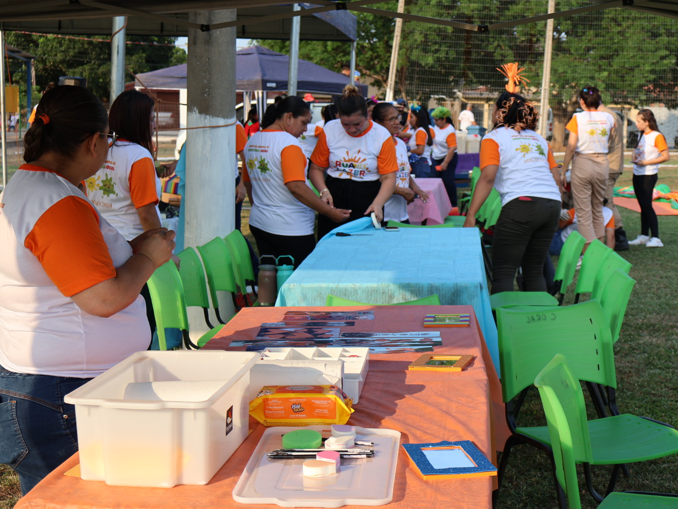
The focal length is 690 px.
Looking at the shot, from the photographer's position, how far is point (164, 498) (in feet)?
4.17

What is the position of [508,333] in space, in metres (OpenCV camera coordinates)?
(0.62, 0.29, 2.53)

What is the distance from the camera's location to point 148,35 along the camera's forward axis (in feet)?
34.5

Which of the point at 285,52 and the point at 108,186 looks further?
the point at 285,52

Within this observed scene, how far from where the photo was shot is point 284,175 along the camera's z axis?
13.8 feet

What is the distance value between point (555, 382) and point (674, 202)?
10.6m

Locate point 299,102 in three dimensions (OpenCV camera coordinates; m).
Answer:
(-0.25, -0.95, 4.33)

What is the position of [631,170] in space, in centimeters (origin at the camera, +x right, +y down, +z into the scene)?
(813, -234, 1909)

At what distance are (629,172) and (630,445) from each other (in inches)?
679

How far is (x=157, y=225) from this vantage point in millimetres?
3126

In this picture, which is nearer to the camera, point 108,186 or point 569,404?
point 569,404

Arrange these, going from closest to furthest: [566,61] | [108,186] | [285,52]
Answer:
[108,186] < [566,61] < [285,52]

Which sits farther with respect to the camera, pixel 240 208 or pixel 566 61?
pixel 566 61

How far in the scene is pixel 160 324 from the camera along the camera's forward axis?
9.57ft

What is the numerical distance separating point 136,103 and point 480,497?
2.47 meters

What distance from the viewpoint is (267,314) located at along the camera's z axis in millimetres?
2778

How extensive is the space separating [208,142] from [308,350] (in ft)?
8.60

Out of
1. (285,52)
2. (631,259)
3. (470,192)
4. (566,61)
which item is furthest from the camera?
(285,52)

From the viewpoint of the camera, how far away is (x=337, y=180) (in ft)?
15.7

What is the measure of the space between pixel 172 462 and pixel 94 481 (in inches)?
6.9

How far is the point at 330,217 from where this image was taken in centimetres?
462

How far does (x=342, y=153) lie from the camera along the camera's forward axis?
185 inches

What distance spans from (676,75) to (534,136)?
44.8 ft
